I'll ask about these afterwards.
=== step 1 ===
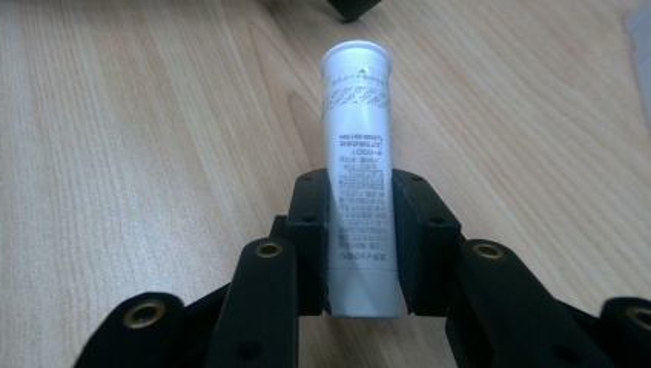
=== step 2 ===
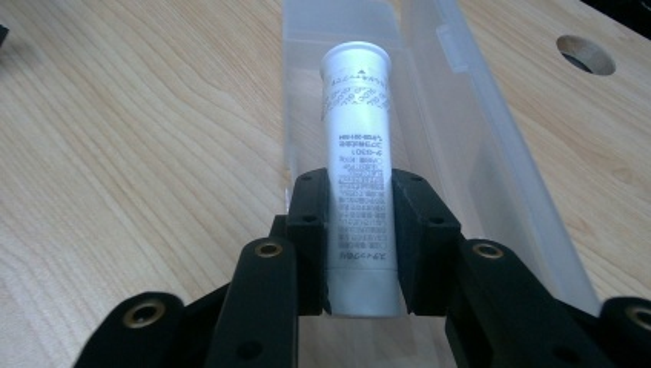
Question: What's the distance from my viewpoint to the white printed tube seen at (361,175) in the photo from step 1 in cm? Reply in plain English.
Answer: The white printed tube seen at (361,175) in the photo from step 1 has a depth from the camera of 9.5 centimetres.

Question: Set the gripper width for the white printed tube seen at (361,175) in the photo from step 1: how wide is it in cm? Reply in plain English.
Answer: The real width of the white printed tube seen at (361,175) in the photo from step 1 is roughly 1.8 centimetres.

